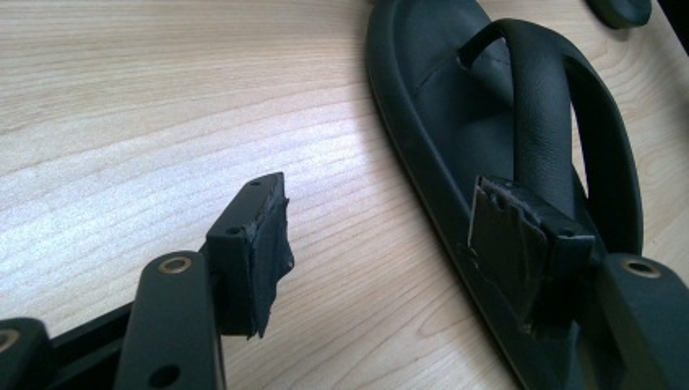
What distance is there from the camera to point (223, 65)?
0.514ft

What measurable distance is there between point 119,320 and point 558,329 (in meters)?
0.09

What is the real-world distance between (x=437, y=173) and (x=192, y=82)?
0.379 feet

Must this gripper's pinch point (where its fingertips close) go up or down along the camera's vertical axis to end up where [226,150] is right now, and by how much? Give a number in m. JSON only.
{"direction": "up", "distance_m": 0.021}

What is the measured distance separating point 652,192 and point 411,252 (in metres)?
0.27

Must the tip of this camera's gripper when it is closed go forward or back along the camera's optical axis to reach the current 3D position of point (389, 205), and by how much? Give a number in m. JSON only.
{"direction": "forward", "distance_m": 0.063}

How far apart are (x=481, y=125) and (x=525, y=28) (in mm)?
53

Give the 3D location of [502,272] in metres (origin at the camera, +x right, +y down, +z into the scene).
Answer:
(0.041, 0.020, 0.090)

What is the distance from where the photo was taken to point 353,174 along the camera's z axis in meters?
0.17

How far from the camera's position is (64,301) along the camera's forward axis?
0.11m

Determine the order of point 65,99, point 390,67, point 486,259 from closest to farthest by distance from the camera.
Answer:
point 486,259 < point 65,99 < point 390,67

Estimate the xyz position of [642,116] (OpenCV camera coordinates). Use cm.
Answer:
(28.8, -7.6, 33.8)

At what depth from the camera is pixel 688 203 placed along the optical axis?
1.069ft

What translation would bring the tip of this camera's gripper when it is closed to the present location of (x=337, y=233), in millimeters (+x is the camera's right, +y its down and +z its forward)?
(-13, 15, 46)

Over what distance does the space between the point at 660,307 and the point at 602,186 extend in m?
0.17

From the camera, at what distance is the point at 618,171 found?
7.45 inches

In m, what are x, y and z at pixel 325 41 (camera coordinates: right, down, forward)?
(-0.010, -0.082, 0.187)

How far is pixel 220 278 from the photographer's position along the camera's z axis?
71 millimetres

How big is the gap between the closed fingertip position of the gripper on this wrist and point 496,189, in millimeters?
35

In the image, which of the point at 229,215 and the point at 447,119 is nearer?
the point at 229,215

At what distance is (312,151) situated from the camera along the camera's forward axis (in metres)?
0.16

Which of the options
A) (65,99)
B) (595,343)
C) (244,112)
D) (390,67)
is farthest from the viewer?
(390,67)

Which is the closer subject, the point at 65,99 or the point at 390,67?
the point at 65,99

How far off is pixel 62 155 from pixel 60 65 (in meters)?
0.04

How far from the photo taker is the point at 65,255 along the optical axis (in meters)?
0.11

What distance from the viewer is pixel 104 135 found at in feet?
0.42
